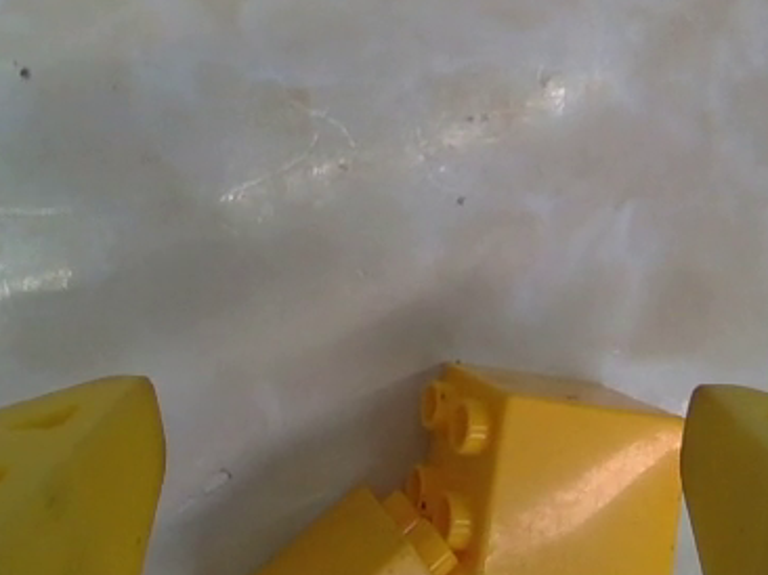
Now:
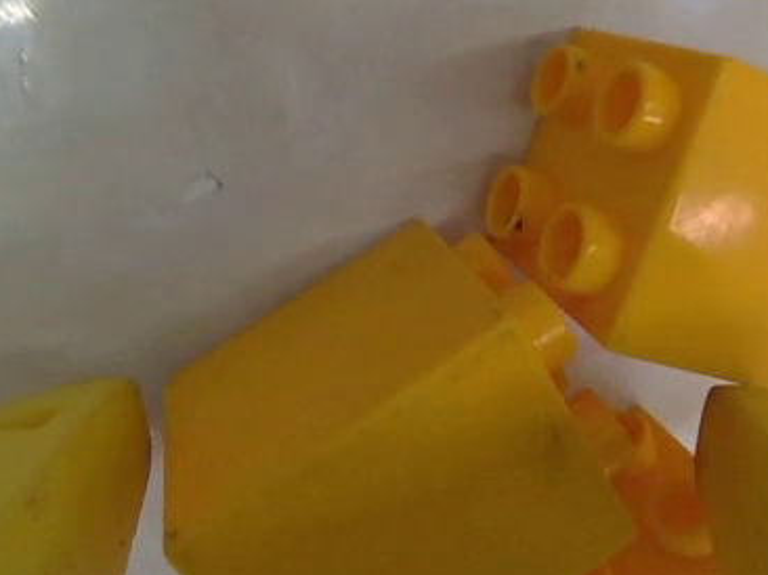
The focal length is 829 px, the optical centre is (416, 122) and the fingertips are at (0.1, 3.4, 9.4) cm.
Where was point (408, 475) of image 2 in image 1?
out of view
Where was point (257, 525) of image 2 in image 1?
out of view
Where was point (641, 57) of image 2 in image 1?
[468, 395]
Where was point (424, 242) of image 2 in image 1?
[365, 499]
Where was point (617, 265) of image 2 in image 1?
[472, 531]
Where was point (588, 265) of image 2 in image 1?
[456, 532]
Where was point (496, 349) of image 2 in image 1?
[403, 566]
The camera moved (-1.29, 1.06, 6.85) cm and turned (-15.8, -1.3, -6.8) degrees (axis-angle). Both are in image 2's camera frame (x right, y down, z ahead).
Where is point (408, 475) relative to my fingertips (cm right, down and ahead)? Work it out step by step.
Match in image 1: out of view, so can't triangulate
Depth ≈ 7.8 cm
Right of the camera = (x - centre x) × depth / focal length = (408 - 416) × 7.8 / 829 = -0.1 cm
Down from the camera = (y - centre y) × depth / focal length = (475 - 122) × 7.8 / 829 = 3.3 cm
From the fingertips = (right, down, depth) - fingertips = (-0.1, 3.3, 7.8) - (0.1, 3.4, 9.4) = (-0.2, -0.1, -1.6) cm
Between the fingers? yes
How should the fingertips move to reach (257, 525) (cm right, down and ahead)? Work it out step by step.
Match in image 1: out of view, so can't triangulate
Depth ≈ 7.5 cm
Right of the camera = (x - centre x) × depth / focal length = (257 - 416) × 7.5 / 829 = -1.4 cm
Down from the camera = (y - centre y) × depth / focal length = (525 - 122) × 7.5 / 829 = 3.6 cm
From the fingertips = (right, down, depth) - fingertips = (-1.4, 3.6, 7.5) - (0.1, 3.4, 9.4) = (-1.5, 0.2, -1.9) cm
Between the fingers? yes
